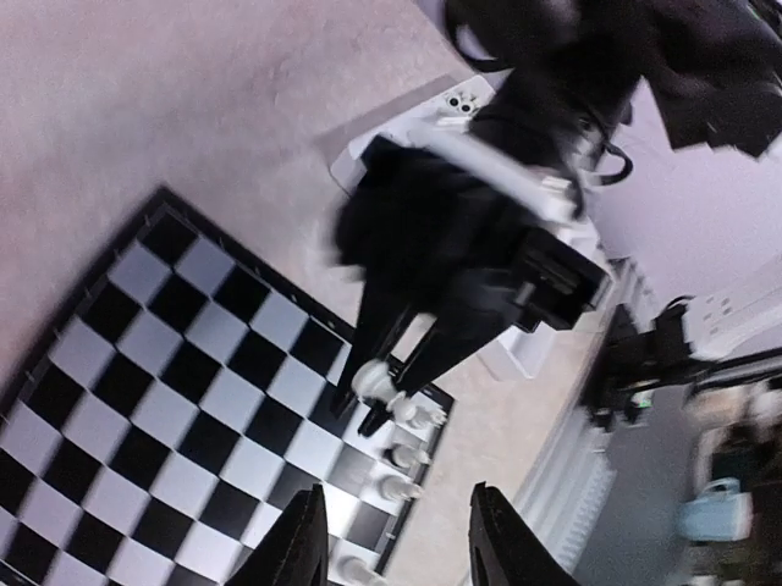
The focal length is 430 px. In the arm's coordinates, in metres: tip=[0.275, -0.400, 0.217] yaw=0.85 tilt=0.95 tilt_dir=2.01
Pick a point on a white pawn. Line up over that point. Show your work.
White pawn: at (397, 488)
Where the gripper would land: (253, 476)
Gap right in the image ≈ 0.101 m
Gap up in the image ≈ -0.009 m
Image right, in the arm's axes = (cos(yaw), sin(yaw)) = (cos(0.85), sin(0.85)) = (0.660, 0.751)
Image up, in the arm's axes = (-sin(yaw), cos(yaw)) = (-0.751, 0.660)
Move = gap right * image right + gap up * image up = 0.101 * (0.660, 0.751) + (-0.009) * (-0.751, 0.660) = (0.073, 0.070) m
Goal = tip + move = (0.275, -0.400) + (0.073, 0.070) = (0.348, -0.330) m
Length of the move = sqrt(0.073^2 + 0.070^2) = 0.101 m
Lined up before moving (within 0.02 m)? 0.101 >= 0.02, so no
